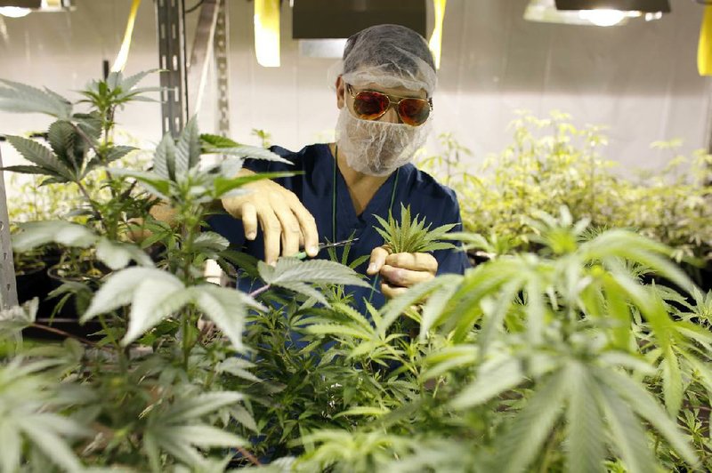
distance the small cannabis cutting @ (412, 233) to the white face mask @ (377, 143) (metres): 0.4
camera-nearest of the white face mask @ (377, 143) and the small cannabis cutting: small cannabis cutting
relative depth the man @ (358, 172) wrt the point at (562, 340) (metres): 0.8
est. distance the man @ (358, 172) to the sunglasses @ (385, 101) (metres): 0.2
depth reading for the sunglasses @ (385, 101) (metres): 1.2
the point at (419, 196) z-depth (metres): 1.4
camera-to-point at (622, 3) distance (metres): 1.4
measured distance the point at (419, 196) to the point at (408, 33) (metres): 0.3
